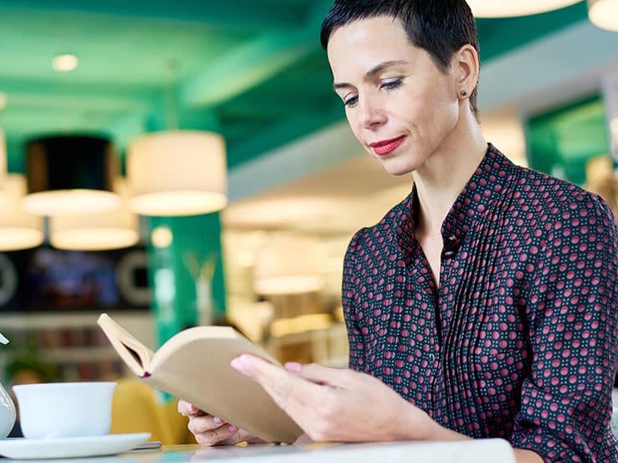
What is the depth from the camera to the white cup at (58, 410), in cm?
116.5
